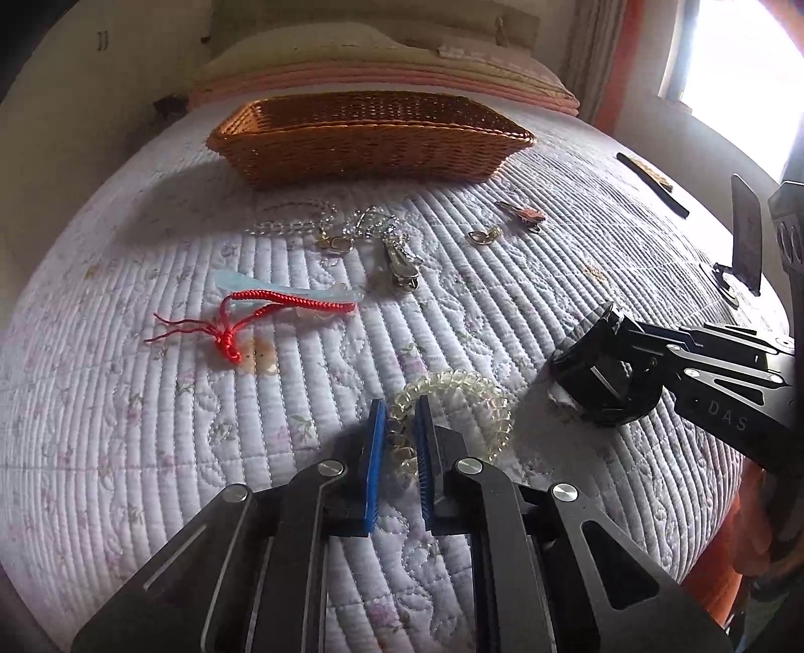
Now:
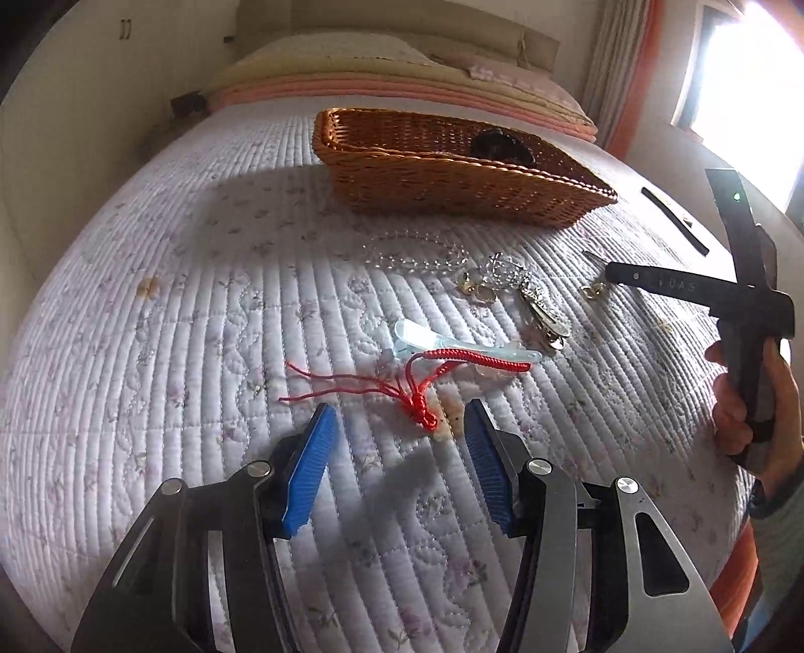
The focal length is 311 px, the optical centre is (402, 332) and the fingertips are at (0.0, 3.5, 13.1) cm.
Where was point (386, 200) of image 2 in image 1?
[274, 175]
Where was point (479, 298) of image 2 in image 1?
[334, 249]
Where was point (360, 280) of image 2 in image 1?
[231, 246]
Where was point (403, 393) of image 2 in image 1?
[219, 332]
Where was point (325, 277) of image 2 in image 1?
[207, 246]
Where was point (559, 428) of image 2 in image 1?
[378, 375]
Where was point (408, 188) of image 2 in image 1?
[289, 160]
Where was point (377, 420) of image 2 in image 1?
[201, 355]
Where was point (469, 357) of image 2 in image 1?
[271, 297]
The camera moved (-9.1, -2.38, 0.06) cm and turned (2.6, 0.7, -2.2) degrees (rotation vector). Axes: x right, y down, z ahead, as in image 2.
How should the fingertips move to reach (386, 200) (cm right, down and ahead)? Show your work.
Same point in image 1: (274, 175)
Lens distortion: too large to triangulate
Estimated depth ≈ 22.2 cm
Right of the camera ≈ -1.2 cm
Down from the camera ≈ -10.2 cm
From the fingertips = (right, down, depth) - fingertips = (-1.2, -10.2, 22.2) - (0.0, 3.5, 13.1) = (-1.2, -13.7, 9.1) cm
Between the fingers? no
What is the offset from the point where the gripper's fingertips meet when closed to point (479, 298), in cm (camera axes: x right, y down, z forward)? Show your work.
Same point in image 1: (334, 249)
Lens distortion: small
Corrected for the turn = (334, 249) rotated by (-2.6, -0.7, 2.2) degrees = (334, 261)
Parallax in x = 334 - 479 = -145 px
Pixels from centre = 334 - 402 = -68 px
Depth = (focal length × move right - pixels from centre × move ahead) / parallax = (311 × (-9.1) - (-68) × 0.06) / (-145) = (-2830.1 - (-4.08)) / (-145) = -2826.02 / (-145) = 19.5 cm
Right of the camera ≈ 5.0 cm
Down from the camera ≈ -2.2 cm
From the fingertips = (right, down, depth) - fingertips = (5.0, -2.2, 19.5) - (0.0, 3.5, 13.1) = (5.0, -5.7, 6.4) cm
Between the fingers? no
